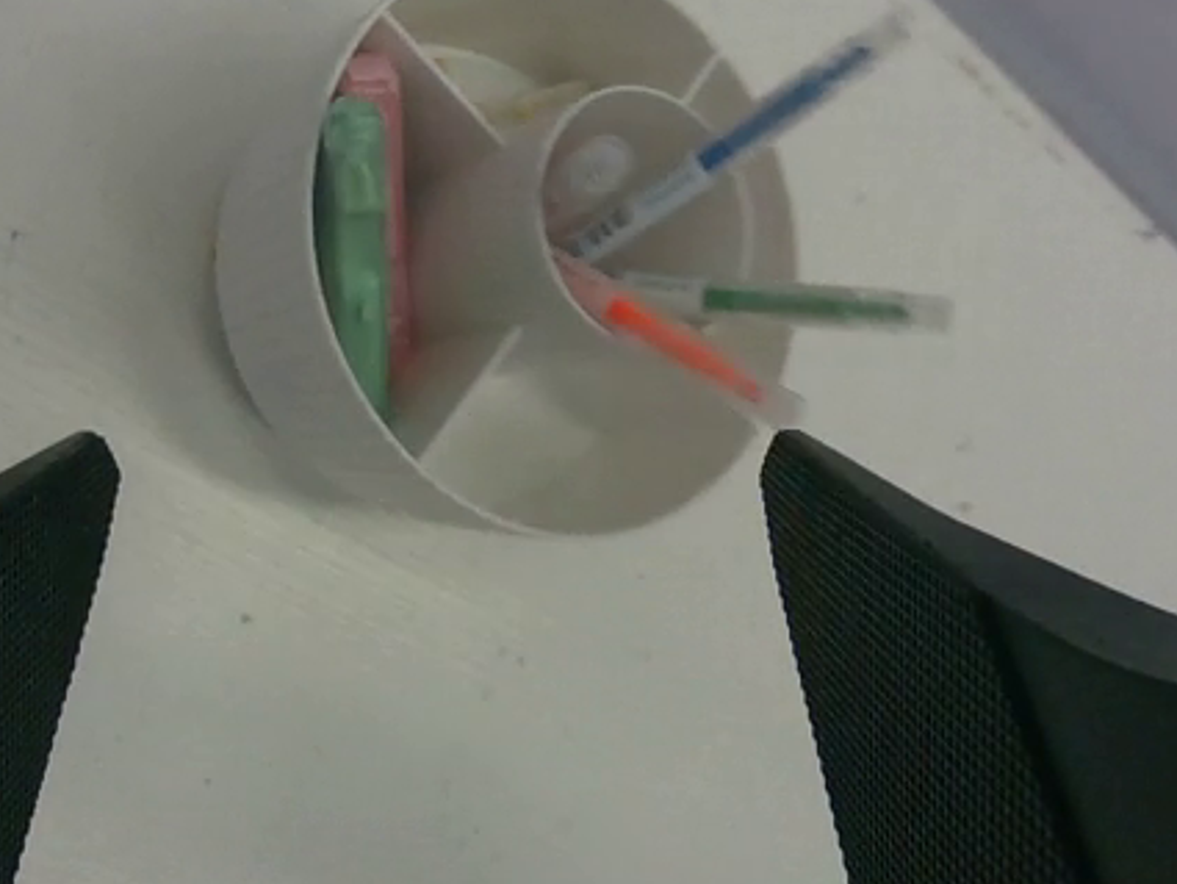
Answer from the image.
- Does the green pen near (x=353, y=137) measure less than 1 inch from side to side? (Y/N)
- Y.
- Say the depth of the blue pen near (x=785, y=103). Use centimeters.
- Roughly 24 centimeters.
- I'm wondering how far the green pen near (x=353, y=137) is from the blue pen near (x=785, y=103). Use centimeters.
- I get 10 centimeters.
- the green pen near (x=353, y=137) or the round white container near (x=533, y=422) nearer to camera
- The green pen is the nearer one.
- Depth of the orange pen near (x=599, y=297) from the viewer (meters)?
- 0.24 meters, roughly.
